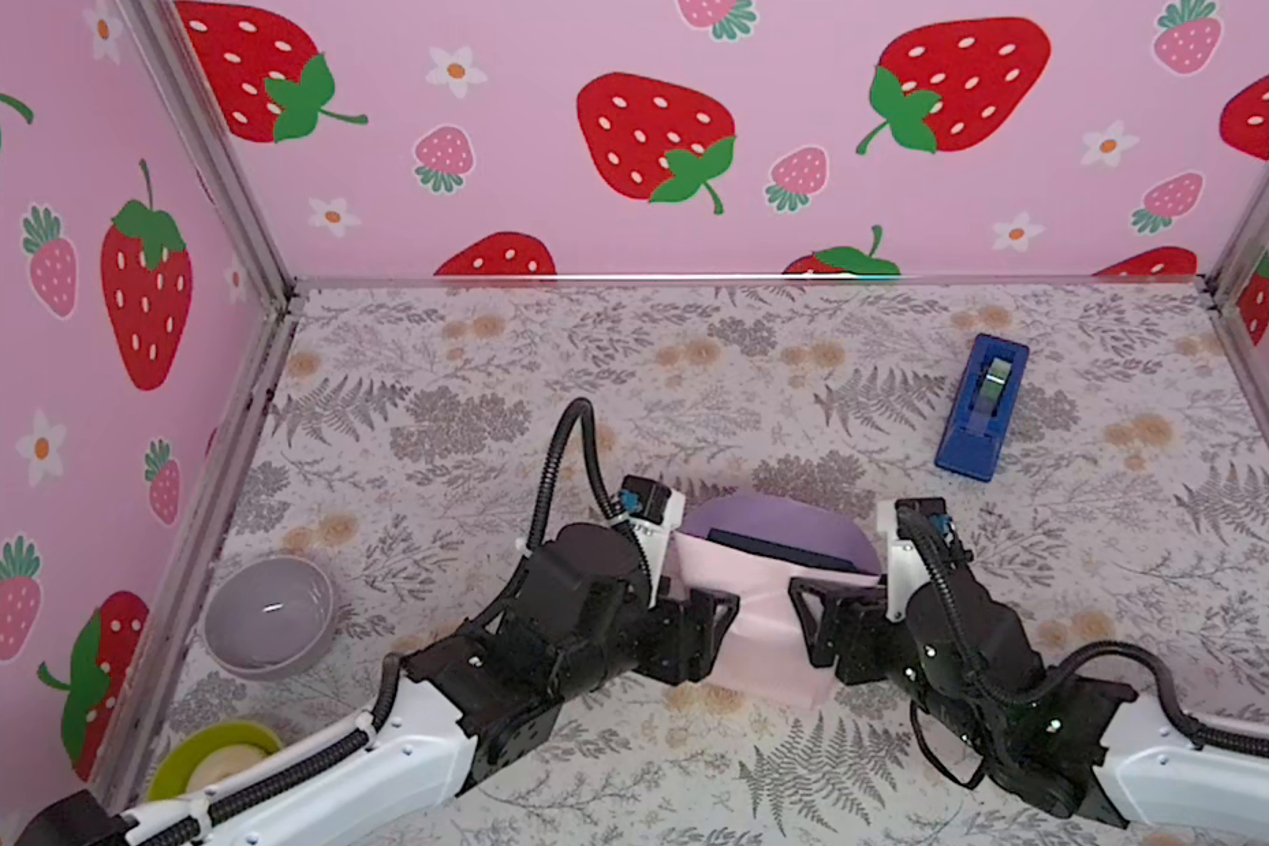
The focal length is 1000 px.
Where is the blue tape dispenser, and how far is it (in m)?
(981, 410), 1.045 m
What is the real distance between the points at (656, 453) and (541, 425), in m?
0.134
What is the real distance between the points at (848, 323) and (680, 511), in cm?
50.7
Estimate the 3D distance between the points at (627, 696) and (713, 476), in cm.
25.2
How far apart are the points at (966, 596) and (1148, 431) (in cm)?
55.7
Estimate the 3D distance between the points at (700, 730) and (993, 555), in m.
0.345
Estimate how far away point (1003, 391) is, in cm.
105.6
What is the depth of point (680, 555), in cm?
80.6
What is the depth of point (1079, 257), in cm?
126.4
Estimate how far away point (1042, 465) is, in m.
1.072
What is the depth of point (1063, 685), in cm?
65.9
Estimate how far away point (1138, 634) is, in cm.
94.9
